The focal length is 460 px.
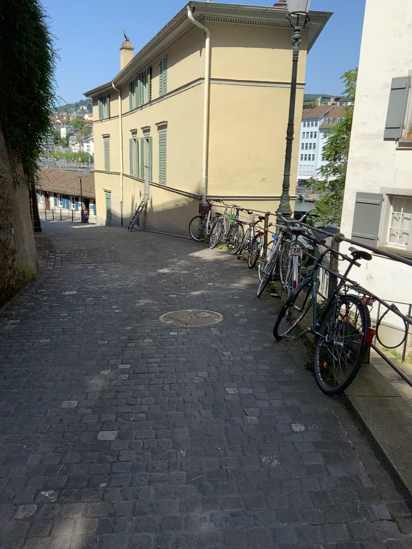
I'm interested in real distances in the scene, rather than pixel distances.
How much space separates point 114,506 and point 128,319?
9.67 ft

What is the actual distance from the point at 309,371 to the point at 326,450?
109cm

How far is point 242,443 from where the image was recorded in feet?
8.37

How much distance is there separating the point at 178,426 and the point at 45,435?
2.53 ft

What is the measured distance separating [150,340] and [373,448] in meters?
2.30

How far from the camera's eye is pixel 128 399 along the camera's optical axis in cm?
309

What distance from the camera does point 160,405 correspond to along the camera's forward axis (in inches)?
118

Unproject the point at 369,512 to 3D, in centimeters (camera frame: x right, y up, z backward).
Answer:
(71, -105, -200)

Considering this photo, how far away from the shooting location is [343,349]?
10.2ft

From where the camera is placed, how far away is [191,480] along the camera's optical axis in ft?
7.35

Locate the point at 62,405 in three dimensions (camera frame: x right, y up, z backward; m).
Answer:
(-0.95, -0.87, -3.01)

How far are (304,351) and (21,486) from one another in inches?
98.4

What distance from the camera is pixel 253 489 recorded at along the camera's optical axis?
7.12 feet

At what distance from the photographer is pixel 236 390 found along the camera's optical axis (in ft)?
10.6

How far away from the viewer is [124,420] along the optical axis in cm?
281

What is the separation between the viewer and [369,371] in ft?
11.1

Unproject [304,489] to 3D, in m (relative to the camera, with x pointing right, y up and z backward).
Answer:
(0.46, -1.02, -2.16)
